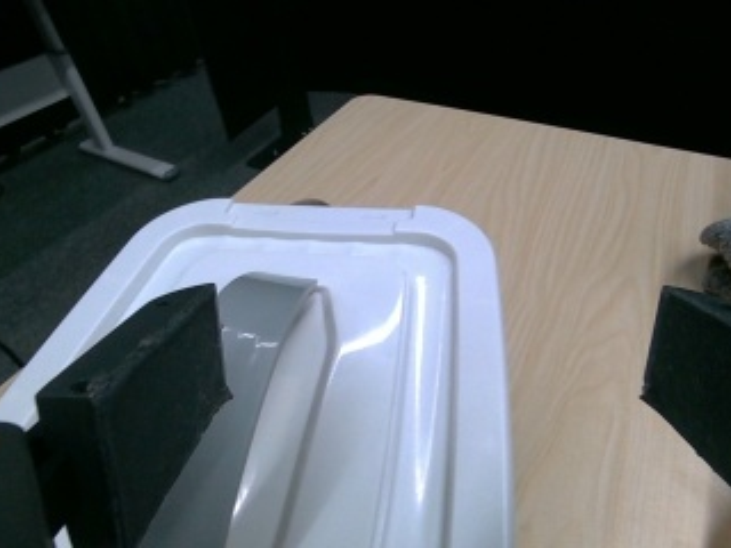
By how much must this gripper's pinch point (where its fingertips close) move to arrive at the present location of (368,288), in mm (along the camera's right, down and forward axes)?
(-14, 4, 100)

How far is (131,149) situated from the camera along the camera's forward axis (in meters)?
2.001

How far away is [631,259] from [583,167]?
0.135 m

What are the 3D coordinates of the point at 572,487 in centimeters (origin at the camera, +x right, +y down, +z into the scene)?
(11.3, 11.7, 26.4)

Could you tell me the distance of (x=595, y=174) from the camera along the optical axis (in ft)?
1.546

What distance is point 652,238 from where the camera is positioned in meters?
0.400

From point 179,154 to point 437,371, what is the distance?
1.969m

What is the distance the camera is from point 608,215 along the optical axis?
0.425 meters

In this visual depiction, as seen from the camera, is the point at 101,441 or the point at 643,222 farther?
the point at 643,222

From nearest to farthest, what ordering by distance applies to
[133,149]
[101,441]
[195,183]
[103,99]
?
[101,441]
[195,183]
[133,149]
[103,99]

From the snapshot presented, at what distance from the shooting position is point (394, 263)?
219 millimetres

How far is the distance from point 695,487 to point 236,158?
182.4 cm

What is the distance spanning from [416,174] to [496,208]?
0.094 m

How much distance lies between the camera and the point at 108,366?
6.6 cm

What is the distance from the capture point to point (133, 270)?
222mm

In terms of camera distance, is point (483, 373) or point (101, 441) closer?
point (101, 441)

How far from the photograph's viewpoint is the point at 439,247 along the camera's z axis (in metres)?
0.217

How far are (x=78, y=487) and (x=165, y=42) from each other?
9.039 feet

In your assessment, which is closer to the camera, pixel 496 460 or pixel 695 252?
pixel 496 460

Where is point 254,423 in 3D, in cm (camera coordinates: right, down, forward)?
(-2.7, 3.7, 12.4)

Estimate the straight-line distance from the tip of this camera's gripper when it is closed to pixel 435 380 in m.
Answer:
0.076

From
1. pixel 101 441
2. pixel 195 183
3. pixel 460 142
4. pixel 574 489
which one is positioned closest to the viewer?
pixel 101 441

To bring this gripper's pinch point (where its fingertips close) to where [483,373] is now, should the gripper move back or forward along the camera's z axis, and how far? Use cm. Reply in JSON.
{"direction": "forward", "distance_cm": 5.5}

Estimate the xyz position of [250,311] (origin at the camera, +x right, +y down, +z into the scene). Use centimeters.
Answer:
(-3.6, 1.2, 15.7)

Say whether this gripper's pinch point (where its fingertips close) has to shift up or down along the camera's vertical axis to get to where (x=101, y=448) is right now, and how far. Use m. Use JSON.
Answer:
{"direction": "down", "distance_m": 0.019}

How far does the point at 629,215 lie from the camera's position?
0.423 m

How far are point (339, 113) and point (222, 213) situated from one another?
0.397 metres
